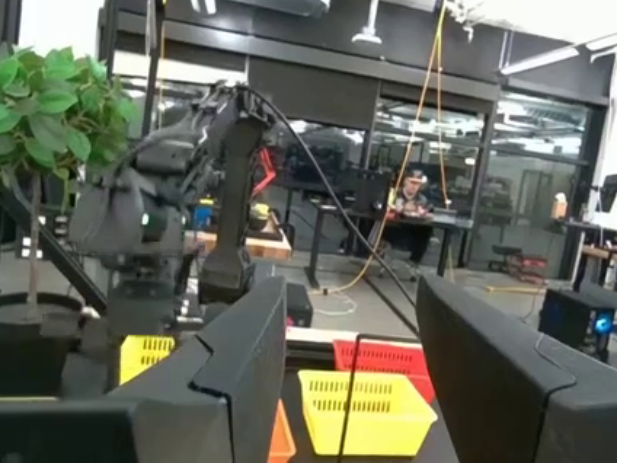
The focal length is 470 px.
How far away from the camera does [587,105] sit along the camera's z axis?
15.564 ft

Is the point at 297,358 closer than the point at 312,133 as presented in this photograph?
Yes

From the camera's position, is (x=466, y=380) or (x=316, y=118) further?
(x=316, y=118)

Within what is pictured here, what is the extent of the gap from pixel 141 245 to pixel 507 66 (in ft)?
16.637

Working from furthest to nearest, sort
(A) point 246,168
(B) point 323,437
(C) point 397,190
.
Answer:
1. (C) point 397,190
2. (A) point 246,168
3. (B) point 323,437

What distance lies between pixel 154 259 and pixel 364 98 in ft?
15.003

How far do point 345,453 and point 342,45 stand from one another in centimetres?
465.7

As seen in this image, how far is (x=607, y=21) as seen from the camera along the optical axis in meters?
3.974

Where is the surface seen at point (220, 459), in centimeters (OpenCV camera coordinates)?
(-1.0, 2.6, 5.5)

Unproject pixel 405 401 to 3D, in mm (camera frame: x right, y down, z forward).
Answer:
(127, 222, 622)

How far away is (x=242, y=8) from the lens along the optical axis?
4655 millimetres

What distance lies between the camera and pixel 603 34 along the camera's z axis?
13.652 ft

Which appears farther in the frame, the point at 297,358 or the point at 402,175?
the point at 402,175

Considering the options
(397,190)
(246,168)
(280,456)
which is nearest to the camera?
(280,456)

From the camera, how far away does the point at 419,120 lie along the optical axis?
477.3 centimetres

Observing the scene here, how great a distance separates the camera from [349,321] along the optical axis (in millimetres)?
3246

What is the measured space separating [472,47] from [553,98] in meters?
0.990

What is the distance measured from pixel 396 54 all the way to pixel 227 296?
14.764ft

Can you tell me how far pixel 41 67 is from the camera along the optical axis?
52.3 centimetres

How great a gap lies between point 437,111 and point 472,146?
0.507 meters

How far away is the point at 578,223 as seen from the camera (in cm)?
346.9

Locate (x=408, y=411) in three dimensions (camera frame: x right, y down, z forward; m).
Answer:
(0.128, 0.229, 0.607)

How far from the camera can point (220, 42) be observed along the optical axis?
15.411 ft
